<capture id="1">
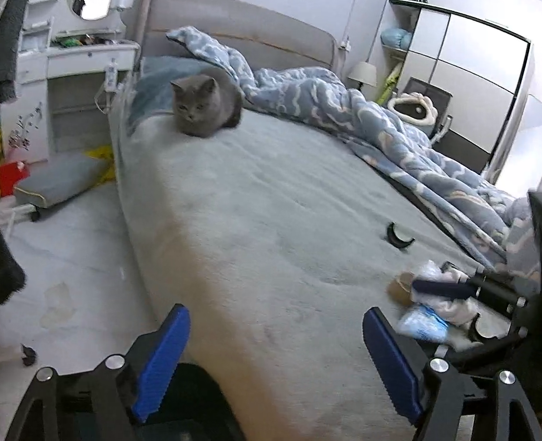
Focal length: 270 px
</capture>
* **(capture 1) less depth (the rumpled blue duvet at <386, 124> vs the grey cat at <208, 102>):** The grey cat
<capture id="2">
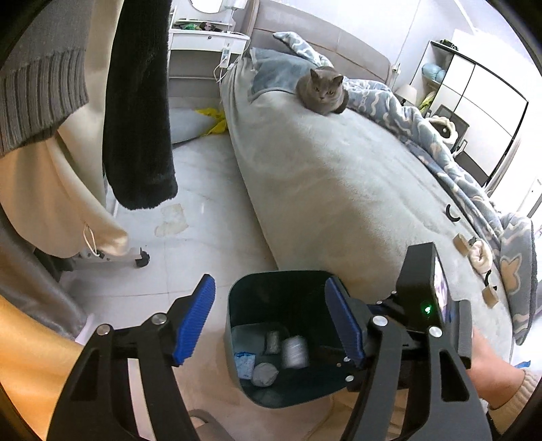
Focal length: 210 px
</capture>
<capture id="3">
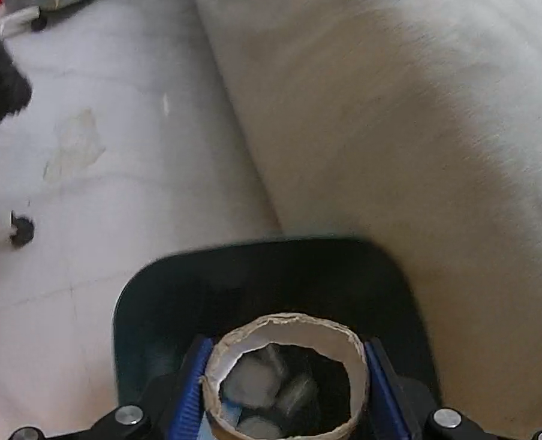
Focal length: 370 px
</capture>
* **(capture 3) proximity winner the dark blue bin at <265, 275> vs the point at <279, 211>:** The dark blue bin at <265, 275>
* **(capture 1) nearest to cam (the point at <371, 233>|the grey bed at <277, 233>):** The grey bed at <277, 233>
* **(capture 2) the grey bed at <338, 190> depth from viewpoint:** 38.1 centimeters
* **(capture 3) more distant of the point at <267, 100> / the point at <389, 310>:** The point at <267, 100>
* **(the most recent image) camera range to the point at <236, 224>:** 58.3 centimeters
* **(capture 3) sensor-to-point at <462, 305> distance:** 20.3 centimeters
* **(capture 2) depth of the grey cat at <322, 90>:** 49.4 centimeters
